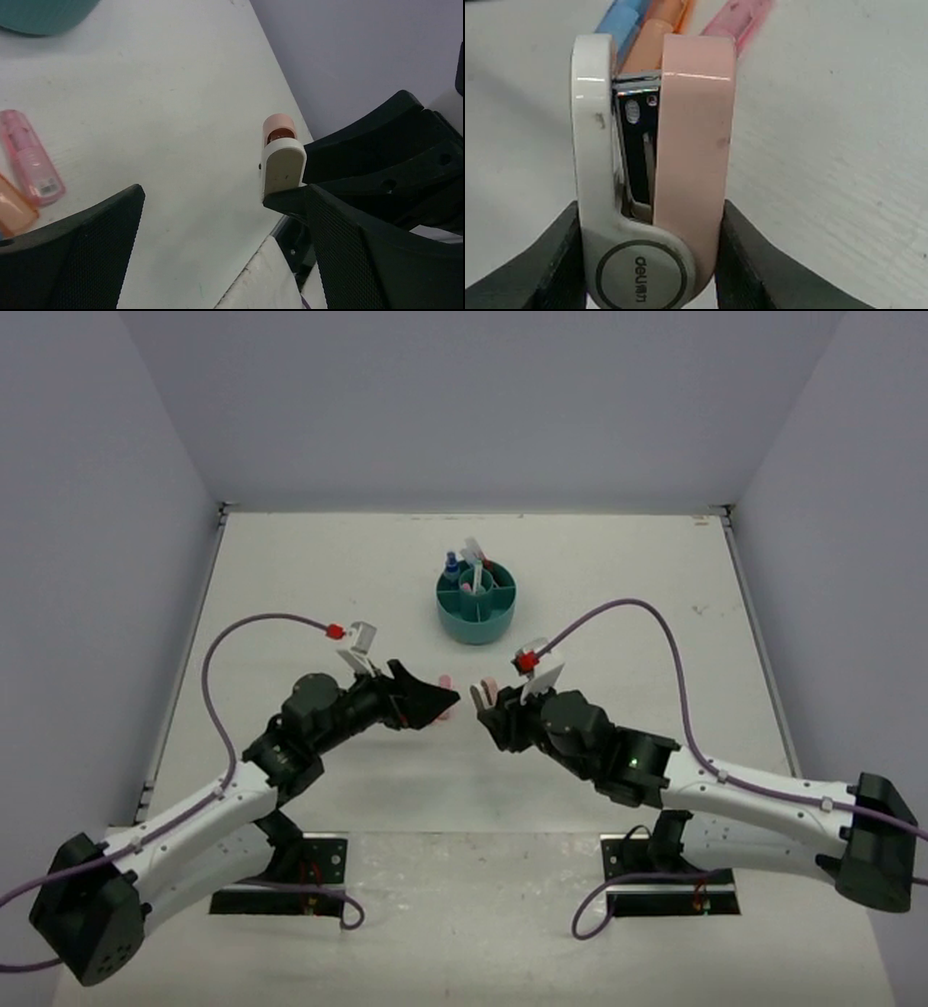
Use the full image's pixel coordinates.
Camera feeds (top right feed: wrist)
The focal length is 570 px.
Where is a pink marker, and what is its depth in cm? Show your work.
Location: (737, 10)
Opposite edges: (726, 4), (758, 28)
Size in the image = √((758 − 726)² + (28 − 4)²) = 40 px
Physical size ≈ 2.2 cm
Distance = focal length × physical size ÷ size in the image = 570 × 2.2 ÷ 40 = 31.4 cm
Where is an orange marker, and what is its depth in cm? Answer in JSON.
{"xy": [669, 13], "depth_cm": 33.4}
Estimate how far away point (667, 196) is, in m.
0.12
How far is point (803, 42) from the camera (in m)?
0.32
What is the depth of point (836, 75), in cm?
30.9
